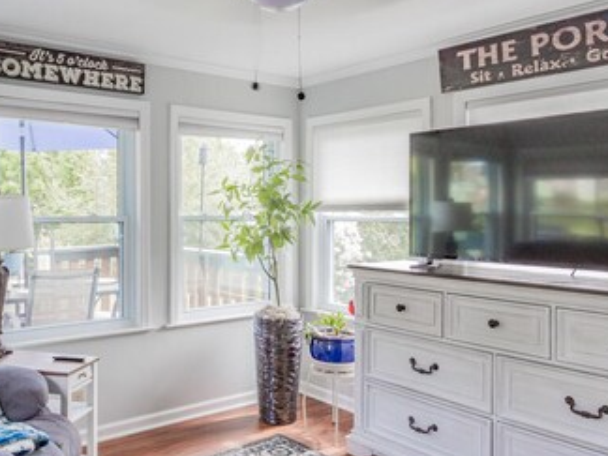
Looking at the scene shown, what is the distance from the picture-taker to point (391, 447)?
10.4 feet

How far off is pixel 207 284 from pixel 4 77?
1837 millimetres

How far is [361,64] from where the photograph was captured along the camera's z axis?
3932 millimetres

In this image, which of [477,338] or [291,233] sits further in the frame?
[291,233]

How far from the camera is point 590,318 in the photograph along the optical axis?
2.49 m

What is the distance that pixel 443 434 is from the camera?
2945 mm

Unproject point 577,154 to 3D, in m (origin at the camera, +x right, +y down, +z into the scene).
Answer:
(1.13, -0.31, 2.70)

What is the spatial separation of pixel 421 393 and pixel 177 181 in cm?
190

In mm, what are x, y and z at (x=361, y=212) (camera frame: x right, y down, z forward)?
(360, -100, 4052)

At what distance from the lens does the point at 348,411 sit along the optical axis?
13.2ft

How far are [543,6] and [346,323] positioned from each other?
6.84ft

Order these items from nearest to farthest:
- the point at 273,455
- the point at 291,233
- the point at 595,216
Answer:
the point at 595,216
the point at 273,455
the point at 291,233

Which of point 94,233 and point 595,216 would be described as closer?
point 595,216

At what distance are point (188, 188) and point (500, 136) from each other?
1907 millimetres

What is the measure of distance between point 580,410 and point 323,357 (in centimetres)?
147

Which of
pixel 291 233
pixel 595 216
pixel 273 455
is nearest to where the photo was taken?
pixel 595 216

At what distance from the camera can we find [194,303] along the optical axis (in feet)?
12.9

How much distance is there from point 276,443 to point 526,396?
141 centimetres

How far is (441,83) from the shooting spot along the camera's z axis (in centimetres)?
356

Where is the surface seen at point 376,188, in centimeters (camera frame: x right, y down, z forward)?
(44, -25, 393)

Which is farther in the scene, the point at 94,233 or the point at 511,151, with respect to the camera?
the point at 94,233

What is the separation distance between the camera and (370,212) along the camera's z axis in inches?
158

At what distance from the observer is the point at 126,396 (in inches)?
137
